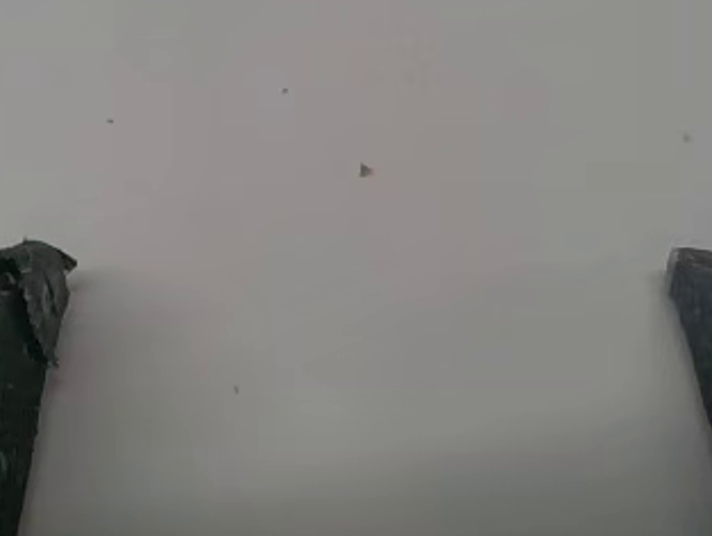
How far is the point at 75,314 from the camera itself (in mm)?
107

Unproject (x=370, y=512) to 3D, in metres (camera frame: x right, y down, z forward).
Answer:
(0.001, 0.025, 0.095)

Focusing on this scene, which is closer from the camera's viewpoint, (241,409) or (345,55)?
(241,409)

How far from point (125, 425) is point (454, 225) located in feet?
0.15

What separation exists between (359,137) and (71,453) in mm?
55

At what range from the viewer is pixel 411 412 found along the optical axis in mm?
101

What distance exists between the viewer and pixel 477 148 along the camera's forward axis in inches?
4.79

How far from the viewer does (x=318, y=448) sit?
0.324 feet

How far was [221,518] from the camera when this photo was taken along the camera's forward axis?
0.09 m

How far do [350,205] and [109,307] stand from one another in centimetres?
3.3

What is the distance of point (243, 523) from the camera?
94 millimetres

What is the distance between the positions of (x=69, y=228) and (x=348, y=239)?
0.04 meters

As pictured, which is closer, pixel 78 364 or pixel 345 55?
pixel 78 364

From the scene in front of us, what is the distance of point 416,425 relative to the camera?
0.10m

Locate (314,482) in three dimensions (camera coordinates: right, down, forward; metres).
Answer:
(-0.005, 0.023, 0.097)

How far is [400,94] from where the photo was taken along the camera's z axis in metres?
0.13

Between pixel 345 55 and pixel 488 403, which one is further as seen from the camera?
pixel 345 55

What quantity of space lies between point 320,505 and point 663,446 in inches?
1.48

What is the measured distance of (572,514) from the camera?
97 mm

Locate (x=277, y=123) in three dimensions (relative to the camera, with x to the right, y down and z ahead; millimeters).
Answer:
(-11, -20, 123)
